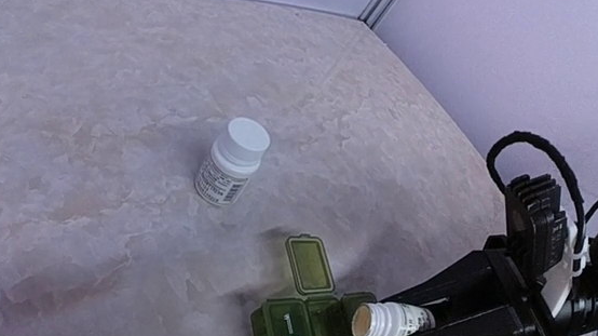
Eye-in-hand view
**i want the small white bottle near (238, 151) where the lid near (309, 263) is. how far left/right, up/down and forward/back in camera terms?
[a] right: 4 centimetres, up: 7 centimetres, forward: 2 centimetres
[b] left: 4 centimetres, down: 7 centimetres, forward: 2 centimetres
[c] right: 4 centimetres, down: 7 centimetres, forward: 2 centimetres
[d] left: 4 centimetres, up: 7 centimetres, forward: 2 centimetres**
c

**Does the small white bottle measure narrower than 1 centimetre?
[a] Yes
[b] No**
b

